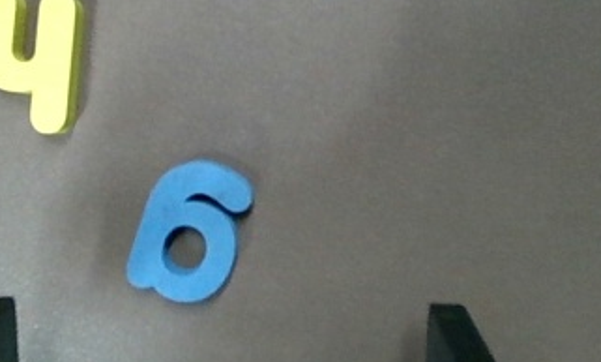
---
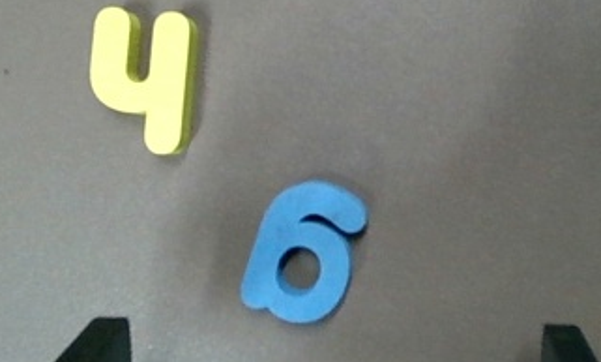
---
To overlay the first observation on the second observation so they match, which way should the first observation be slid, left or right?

Right.

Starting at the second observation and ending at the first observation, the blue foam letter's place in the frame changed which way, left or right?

Left.

